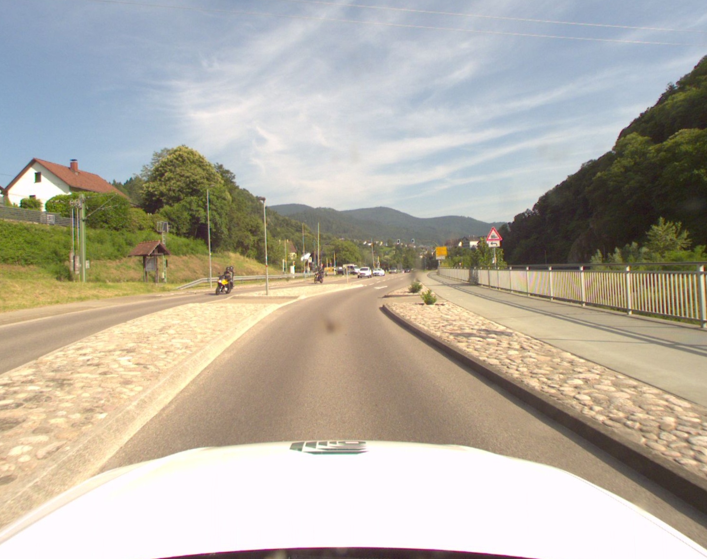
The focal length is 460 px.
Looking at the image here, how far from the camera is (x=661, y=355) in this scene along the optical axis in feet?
22.0

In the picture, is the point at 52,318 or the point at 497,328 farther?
the point at 52,318

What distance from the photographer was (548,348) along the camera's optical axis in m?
7.55

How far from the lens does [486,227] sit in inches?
1010

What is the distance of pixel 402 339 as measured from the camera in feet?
31.9

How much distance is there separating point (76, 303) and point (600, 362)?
2197 cm

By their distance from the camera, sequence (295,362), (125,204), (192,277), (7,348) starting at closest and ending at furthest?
1. (295,362)
2. (7,348)
3. (192,277)
4. (125,204)

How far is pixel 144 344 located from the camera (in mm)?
8006

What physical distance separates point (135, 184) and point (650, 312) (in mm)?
75169

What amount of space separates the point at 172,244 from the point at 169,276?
40.3 feet

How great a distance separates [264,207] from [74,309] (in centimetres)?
1026

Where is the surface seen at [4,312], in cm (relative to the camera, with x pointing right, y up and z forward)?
(-1255, -119, 1589)

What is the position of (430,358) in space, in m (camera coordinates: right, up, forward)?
(1.23, -1.25, 7.70)

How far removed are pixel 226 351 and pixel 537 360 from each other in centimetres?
516

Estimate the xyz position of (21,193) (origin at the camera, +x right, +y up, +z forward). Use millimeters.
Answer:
(-42436, 10782, 56244)

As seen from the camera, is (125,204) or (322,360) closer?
(322,360)

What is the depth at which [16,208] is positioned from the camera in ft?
185

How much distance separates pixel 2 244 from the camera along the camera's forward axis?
37.4 meters

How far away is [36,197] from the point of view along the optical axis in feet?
183

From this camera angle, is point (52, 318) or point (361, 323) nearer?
point (361, 323)

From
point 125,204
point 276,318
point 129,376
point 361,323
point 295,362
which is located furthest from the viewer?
point 125,204

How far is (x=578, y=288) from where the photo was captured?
1408cm

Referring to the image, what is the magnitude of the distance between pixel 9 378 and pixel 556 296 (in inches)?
591
